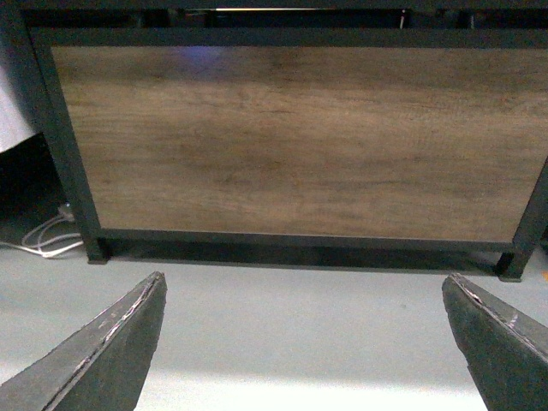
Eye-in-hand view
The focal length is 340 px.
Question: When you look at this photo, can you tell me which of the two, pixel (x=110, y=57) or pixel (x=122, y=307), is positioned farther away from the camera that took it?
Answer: pixel (x=110, y=57)

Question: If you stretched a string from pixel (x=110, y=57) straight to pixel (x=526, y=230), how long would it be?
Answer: 36 inches

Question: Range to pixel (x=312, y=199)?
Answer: 29 inches

